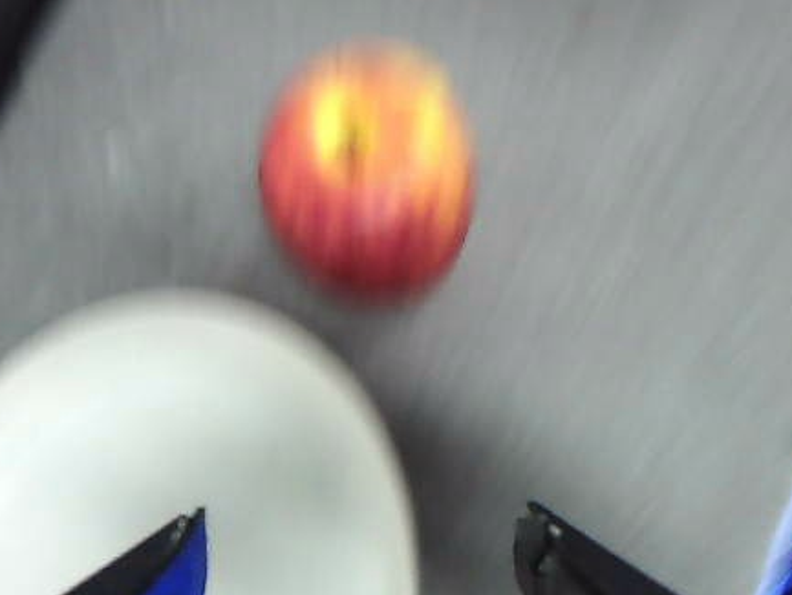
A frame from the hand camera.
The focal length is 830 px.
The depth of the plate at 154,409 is 31.9cm.
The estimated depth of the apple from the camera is 26.3cm.
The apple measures 7.1cm across.
